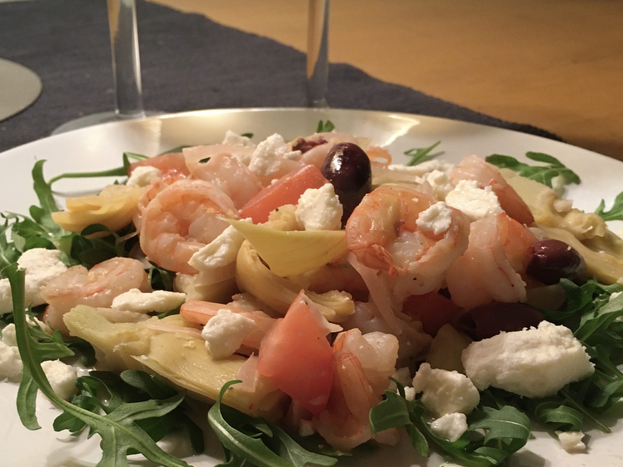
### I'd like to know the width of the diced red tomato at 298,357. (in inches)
0.7 in

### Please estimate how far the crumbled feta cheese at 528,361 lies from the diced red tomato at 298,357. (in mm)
55 mm

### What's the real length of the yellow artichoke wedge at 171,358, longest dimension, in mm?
56 mm

